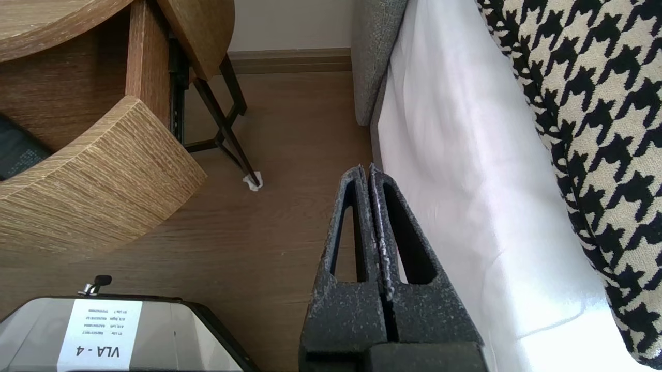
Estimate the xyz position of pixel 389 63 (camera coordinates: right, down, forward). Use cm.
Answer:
(7.5, -16.2, 43.6)

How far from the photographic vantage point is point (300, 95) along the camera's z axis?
1.007m

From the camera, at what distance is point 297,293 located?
0.764 m

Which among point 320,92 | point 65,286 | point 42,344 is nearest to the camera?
point 42,344

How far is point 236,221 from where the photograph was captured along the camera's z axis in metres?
0.825

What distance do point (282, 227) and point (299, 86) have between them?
0.460m

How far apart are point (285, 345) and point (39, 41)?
674mm

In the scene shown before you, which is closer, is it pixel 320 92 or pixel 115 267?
pixel 115 267

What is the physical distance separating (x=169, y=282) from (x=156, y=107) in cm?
63.2

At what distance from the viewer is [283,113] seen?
972 millimetres

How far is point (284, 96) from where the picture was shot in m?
1.004

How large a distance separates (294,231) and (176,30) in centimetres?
58.7

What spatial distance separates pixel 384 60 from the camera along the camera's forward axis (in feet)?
1.446

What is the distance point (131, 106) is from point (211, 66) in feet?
0.415

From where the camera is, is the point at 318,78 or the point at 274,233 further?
the point at 318,78

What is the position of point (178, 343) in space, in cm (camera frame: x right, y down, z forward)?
(-22.2, 22.5, 47.7)

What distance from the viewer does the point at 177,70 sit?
0.968 feet

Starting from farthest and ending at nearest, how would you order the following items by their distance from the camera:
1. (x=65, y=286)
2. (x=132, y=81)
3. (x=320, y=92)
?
(x=320, y=92), (x=65, y=286), (x=132, y=81)

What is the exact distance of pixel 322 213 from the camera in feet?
2.747

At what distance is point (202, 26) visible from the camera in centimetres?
30.0

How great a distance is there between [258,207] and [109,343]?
42.5cm

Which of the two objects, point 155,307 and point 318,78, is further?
point 318,78

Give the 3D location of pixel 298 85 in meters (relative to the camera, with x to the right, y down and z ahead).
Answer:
(-0.105, -0.314, 1.027)
